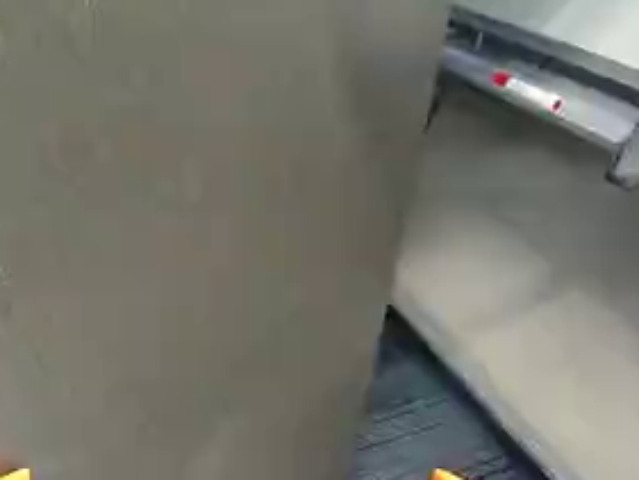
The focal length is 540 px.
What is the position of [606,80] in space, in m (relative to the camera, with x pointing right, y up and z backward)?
(0.343, 0.185, -0.809)

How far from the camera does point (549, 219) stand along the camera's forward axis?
1.110 meters

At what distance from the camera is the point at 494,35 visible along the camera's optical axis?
3.149ft

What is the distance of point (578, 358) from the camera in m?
1.058

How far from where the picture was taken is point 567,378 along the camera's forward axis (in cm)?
107.9

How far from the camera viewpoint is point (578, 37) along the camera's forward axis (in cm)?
84.8

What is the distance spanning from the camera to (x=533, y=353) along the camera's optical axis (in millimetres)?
1148

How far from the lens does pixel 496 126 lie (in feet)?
3.995

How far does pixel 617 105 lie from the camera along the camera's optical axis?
789mm

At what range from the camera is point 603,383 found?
1015mm

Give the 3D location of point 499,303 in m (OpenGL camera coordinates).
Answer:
(0.367, -0.141, -1.228)
